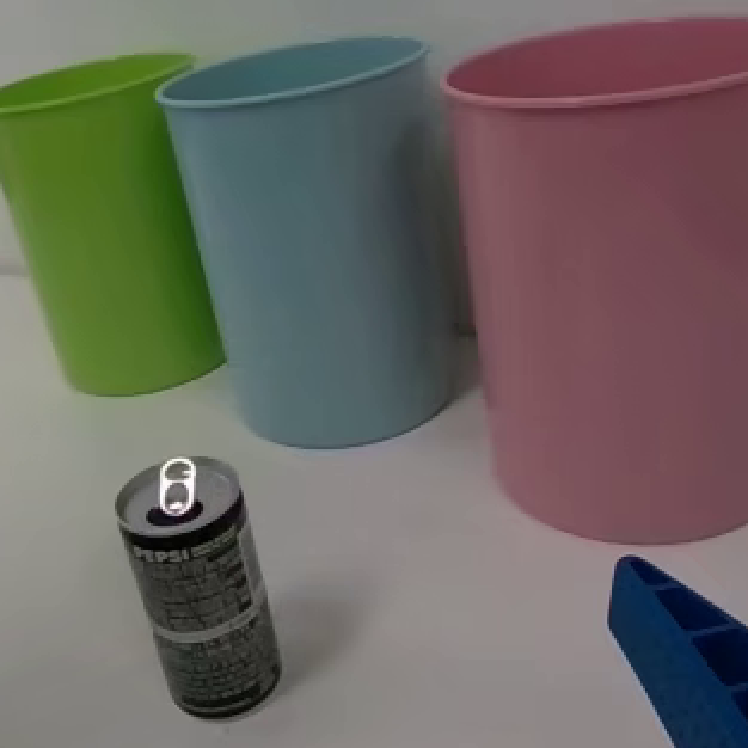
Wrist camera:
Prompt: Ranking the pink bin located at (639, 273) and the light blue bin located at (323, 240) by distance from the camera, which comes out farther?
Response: the light blue bin

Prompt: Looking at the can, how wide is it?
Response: 0.050 meters

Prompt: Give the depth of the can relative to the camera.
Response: 0.374 meters

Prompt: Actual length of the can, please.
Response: 0.114 meters

